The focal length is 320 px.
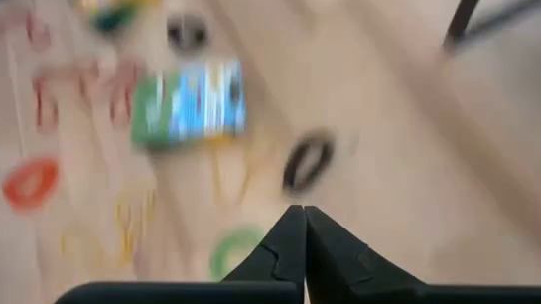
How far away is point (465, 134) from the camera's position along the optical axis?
27.1 cm

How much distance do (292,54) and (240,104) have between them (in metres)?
0.087

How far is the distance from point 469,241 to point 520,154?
0.086 m

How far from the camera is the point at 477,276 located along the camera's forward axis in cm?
23.1

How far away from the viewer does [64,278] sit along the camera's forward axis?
301mm

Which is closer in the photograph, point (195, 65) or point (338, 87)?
point (338, 87)

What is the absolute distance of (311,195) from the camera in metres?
0.280

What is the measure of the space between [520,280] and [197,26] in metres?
0.391

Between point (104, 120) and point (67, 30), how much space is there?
6.51 inches

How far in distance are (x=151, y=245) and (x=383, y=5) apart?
335 mm

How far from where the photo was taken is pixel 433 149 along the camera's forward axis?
0.272 m

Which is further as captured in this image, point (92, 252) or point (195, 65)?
point (195, 65)

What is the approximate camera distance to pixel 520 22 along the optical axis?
11.74 inches

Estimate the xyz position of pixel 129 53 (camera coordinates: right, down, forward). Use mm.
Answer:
(-168, -118, 390)

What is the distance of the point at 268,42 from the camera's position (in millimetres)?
352

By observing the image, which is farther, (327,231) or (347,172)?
(347,172)

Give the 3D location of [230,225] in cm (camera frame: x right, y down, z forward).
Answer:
(-3.5, 6.5, 28.6)

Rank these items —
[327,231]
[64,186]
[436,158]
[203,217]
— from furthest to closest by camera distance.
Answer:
[64,186] > [203,217] > [436,158] > [327,231]

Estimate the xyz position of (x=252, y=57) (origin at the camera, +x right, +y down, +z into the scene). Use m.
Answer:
(-0.019, -0.102, 0.350)

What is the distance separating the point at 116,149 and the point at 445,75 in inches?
13.20

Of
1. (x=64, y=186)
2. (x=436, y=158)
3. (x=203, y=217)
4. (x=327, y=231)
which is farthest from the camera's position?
(x=64, y=186)

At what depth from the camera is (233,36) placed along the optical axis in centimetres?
36.5

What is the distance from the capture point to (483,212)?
246mm
